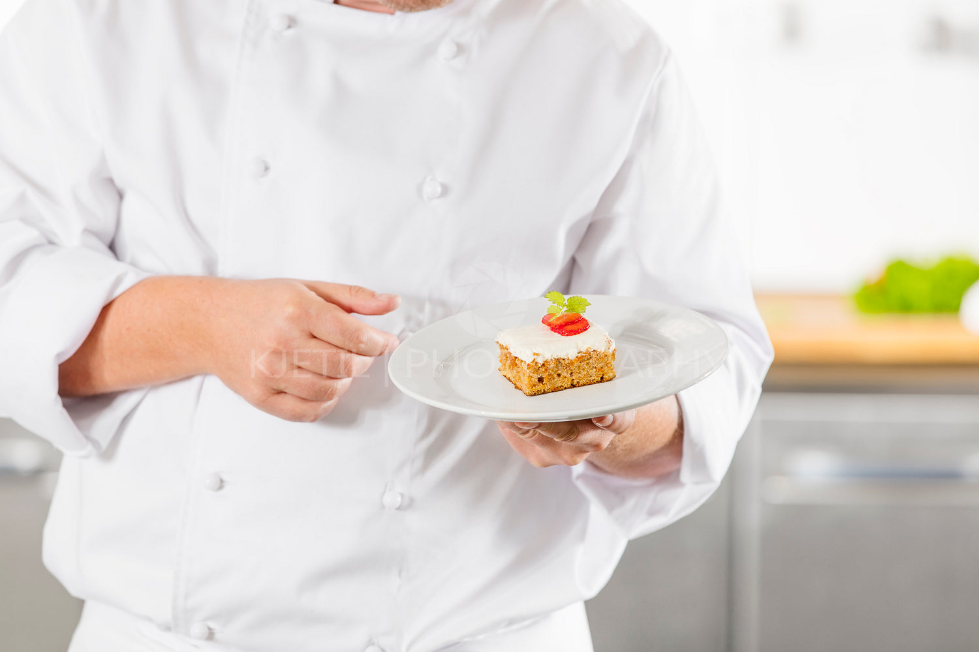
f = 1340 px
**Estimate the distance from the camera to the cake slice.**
108.3 cm

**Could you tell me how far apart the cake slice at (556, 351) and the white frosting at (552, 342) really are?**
0.9 cm

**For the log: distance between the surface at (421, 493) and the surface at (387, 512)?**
3.3 cm

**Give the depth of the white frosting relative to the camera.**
108.9 cm

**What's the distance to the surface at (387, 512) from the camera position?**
107.8 cm

